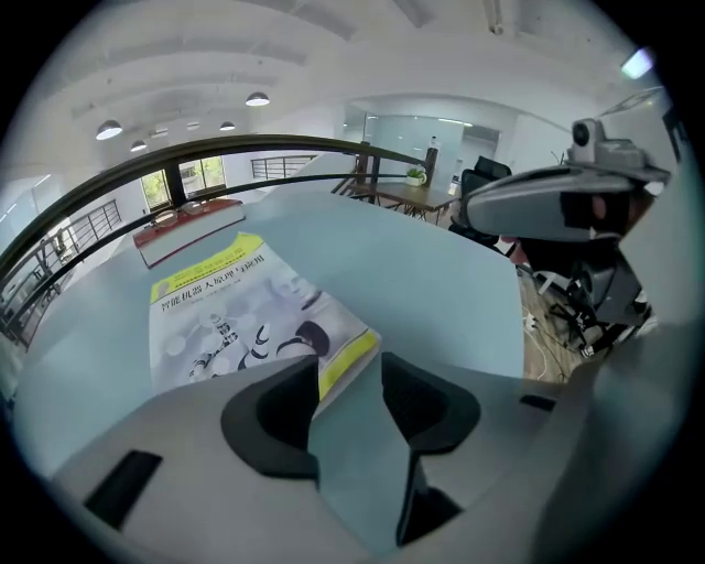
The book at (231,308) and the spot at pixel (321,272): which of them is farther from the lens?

The spot at pixel (321,272)

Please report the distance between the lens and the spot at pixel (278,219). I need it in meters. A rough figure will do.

0.39 meters

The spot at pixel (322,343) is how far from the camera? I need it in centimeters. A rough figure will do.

13 centimeters

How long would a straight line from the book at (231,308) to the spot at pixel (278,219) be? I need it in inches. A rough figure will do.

12 inches

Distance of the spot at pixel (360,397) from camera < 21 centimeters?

Yes

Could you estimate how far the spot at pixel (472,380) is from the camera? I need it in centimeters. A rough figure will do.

12 centimeters

